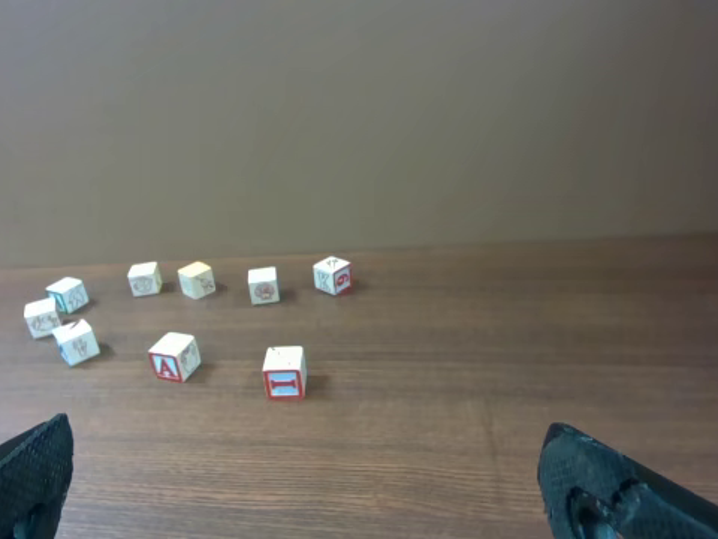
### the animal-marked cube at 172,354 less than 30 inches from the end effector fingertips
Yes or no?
yes

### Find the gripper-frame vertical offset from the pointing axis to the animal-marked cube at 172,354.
down: 6.4 inches

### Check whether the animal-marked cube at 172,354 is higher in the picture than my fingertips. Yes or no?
yes

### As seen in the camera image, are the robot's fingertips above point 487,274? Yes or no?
no

